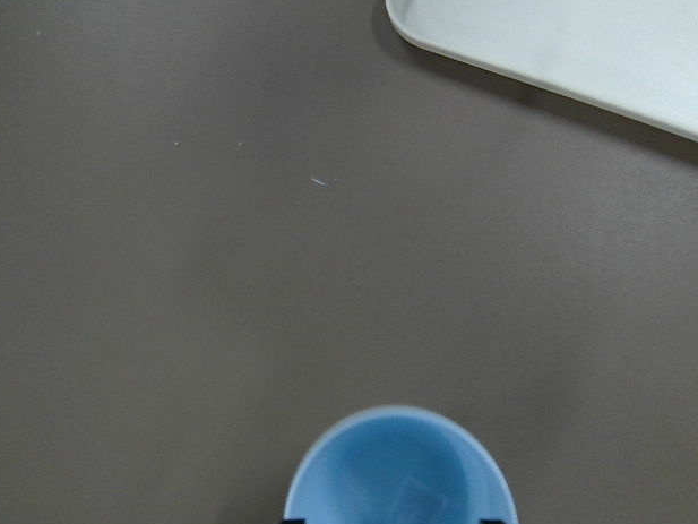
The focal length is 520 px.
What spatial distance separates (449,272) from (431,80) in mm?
112

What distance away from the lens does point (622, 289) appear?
265mm

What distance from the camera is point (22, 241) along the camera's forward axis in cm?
29.7

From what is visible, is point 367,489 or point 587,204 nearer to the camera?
point 367,489

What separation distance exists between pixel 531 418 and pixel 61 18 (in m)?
0.365

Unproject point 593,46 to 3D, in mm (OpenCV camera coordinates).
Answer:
(138, -122, 295)

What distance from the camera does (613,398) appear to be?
0.830 ft

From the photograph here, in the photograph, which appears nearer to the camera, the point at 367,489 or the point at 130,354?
the point at 367,489

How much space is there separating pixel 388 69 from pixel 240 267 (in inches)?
5.62

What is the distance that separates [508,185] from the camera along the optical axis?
0.282 metres

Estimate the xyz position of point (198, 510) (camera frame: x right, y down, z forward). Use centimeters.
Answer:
(-7.4, 12.2, 25.6)

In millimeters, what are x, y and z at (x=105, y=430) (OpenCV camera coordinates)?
(-125, 87, 268)

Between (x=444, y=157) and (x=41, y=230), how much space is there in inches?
9.12

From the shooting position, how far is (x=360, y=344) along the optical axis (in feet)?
0.881

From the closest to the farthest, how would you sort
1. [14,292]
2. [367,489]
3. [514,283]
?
[367,489]
[514,283]
[14,292]

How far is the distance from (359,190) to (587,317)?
135 millimetres

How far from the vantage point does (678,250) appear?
0.267 meters

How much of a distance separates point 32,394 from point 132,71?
19.4 centimetres

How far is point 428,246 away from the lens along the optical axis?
278mm

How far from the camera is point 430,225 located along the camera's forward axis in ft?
0.920

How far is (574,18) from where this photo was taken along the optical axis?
30.0cm

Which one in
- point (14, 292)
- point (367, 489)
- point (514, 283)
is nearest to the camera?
point (367, 489)

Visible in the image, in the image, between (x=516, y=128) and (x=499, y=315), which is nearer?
(x=499, y=315)
